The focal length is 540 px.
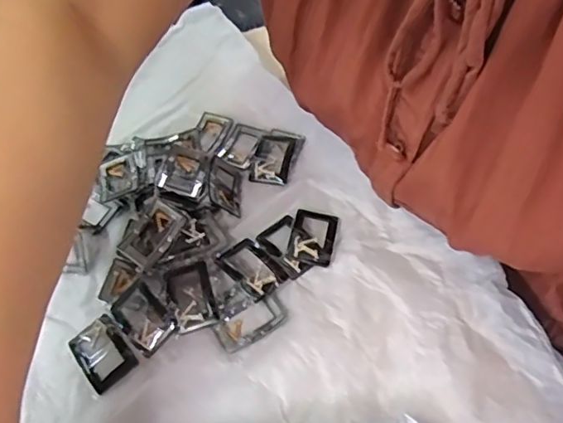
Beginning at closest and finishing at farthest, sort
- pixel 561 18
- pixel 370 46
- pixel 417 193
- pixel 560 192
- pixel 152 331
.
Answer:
pixel 561 18 < pixel 560 192 < pixel 370 46 < pixel 417 193 < pixel 152 331

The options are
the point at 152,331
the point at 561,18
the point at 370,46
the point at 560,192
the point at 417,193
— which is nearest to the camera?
the point at 561,18

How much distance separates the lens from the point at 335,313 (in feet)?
1.030

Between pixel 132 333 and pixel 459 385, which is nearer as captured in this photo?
pixel 459 385

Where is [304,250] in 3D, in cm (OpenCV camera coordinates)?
(1.4, 2.5, 33.9)

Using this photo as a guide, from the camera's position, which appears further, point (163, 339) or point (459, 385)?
point (163, 339)

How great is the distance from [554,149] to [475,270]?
127 mm

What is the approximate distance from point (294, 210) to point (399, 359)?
0.123 meters

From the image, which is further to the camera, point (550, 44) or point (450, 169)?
point (450, 169)

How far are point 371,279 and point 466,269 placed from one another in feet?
0.193

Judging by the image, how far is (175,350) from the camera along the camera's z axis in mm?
315

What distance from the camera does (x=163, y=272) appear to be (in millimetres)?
340

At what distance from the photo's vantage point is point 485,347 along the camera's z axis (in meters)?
0.300

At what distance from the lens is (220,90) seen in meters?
0.436

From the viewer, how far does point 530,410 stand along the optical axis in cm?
27.8

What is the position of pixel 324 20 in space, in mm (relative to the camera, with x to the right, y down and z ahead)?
(22, -96, 270)

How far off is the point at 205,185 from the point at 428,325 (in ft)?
0.548

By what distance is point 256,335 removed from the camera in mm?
318

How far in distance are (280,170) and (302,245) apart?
0.231ft

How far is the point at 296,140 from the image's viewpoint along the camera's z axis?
39.6 centimetres

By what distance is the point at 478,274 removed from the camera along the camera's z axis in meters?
0.325

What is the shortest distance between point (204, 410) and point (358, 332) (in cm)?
9.6

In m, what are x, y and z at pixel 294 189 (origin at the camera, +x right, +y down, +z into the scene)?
(0.009, -0.015, 0.379)
